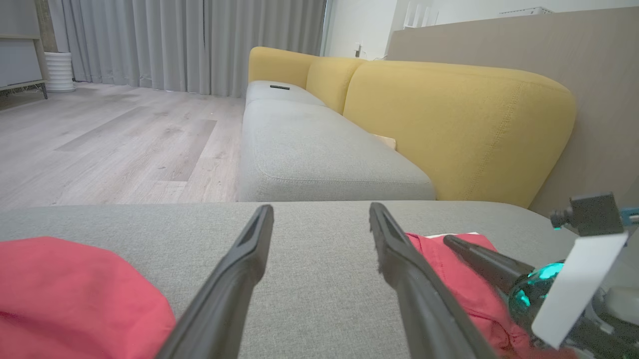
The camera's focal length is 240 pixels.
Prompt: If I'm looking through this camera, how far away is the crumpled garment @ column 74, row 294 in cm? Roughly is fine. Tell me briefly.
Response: 17cm.

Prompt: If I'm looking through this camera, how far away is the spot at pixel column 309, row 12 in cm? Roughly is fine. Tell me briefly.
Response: 310cm.

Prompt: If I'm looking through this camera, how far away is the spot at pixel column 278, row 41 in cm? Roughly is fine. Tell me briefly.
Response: 318cm.

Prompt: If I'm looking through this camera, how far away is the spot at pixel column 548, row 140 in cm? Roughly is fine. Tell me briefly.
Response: 65cm.

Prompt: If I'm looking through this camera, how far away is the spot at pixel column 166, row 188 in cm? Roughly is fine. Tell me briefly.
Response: 106cm.

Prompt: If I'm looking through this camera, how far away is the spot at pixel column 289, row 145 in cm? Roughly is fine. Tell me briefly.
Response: 72cm.

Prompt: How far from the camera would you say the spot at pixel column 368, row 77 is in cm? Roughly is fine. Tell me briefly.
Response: Estimated at 132cm.

